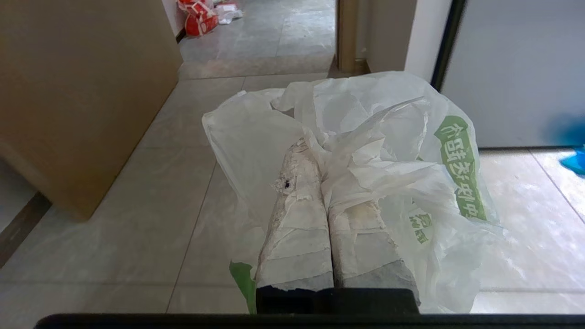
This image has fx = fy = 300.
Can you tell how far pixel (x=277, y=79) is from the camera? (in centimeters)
Close to 165.1cm.
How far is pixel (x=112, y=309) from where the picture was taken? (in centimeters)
79.8cm or so.
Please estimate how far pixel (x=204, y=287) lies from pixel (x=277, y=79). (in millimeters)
Approximately 1172mm.
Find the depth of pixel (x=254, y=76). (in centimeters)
Somewhere near 169.9cm.
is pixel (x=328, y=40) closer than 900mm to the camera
No
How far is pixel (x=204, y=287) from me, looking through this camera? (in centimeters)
83.3cm, roughly.
